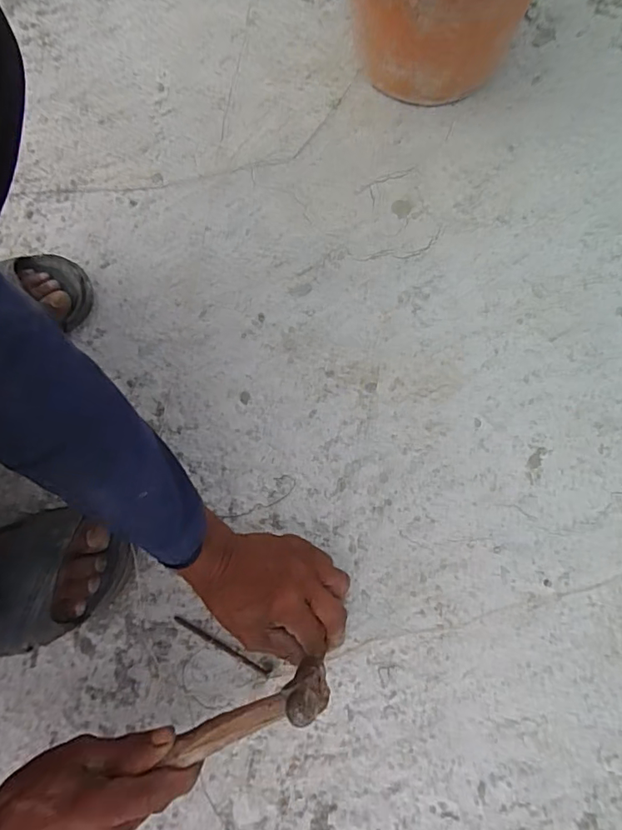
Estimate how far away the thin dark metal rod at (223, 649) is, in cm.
43.5
